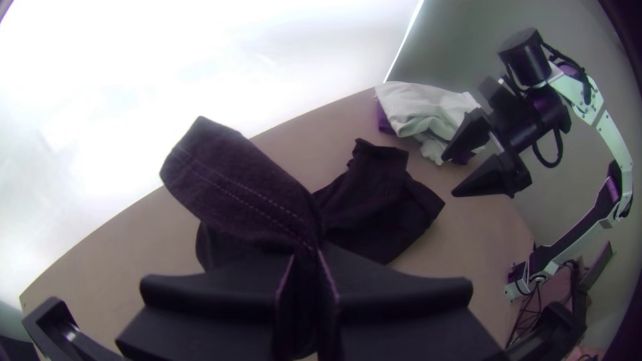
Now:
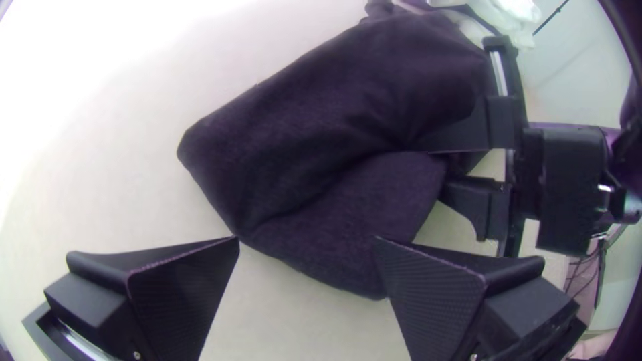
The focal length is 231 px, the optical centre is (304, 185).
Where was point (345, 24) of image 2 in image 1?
[339, 162]
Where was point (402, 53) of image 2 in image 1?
[363, 192]
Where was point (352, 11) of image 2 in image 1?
[345, 149]
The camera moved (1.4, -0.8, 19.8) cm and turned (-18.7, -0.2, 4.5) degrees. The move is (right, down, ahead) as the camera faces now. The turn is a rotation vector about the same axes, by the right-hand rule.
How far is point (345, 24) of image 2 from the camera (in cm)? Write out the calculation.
Same point in image 1: (339, 162)
Lens distortion: too large to triangulate
Depth: about 21.4 cm
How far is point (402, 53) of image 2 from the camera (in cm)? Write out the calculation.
Same point in image 1: (363, 192)
Lens distortion: too large to triangulate
Depth: about 15.0 cm
